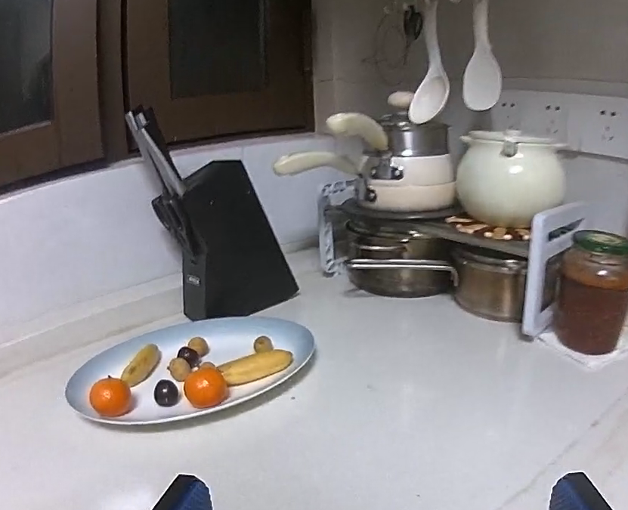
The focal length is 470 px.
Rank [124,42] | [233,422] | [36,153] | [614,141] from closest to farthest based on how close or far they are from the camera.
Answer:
[233,422] → [614,141] → [36,153] → [124,42]

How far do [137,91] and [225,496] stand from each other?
62.9 cm

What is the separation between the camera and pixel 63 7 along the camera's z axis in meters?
0.562

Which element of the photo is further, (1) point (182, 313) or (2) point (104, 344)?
(1) point (182, 313)

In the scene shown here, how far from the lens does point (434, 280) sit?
71.5 centimetres

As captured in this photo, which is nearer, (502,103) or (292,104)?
(502,103)

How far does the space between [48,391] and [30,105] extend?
412 millimetres

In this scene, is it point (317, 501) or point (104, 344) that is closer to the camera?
point (317, 501)

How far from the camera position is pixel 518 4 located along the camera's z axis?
62.9 centimetres

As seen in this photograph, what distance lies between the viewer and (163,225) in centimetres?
66.5

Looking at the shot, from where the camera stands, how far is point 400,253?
695 mm

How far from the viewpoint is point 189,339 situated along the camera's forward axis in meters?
0.615

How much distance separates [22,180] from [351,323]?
547 mm

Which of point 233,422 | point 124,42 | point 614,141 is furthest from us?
point 124,42

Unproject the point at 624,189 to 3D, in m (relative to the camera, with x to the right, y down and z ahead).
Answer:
(0.430, -0.114, 0.554)

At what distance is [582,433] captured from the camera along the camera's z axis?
0.368 m

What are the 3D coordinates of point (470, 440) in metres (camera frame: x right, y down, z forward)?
(0.142, 0.167, 0.383)

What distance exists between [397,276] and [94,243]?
18.46 inches

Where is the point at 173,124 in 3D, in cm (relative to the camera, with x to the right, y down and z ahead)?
(-23.9, -22.7, 74.8)

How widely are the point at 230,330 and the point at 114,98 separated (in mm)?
425

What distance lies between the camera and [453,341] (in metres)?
0.570

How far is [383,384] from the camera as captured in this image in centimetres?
49.0

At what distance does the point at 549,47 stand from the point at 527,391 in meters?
0.517
